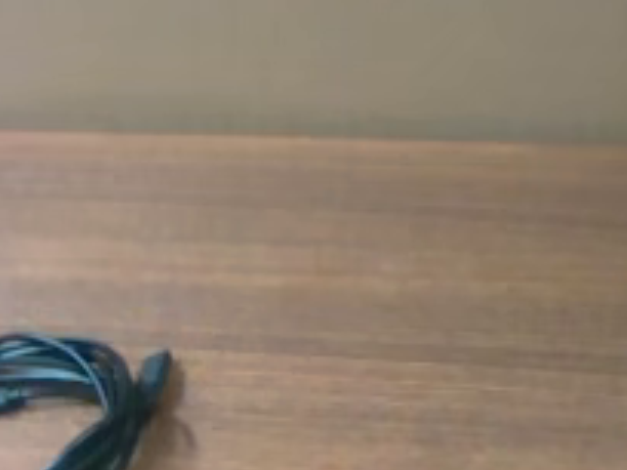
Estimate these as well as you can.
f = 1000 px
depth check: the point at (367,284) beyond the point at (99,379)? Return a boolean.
true

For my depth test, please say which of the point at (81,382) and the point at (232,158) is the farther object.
the point at (232,158)

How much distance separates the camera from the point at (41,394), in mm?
approximately 437 millimetres

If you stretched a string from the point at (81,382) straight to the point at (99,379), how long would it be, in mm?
approximately 14 millimetres

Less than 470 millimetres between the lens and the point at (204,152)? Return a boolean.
false

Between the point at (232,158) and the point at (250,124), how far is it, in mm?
approximately 47 millimetres

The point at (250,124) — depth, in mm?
approximately 676 millimetres

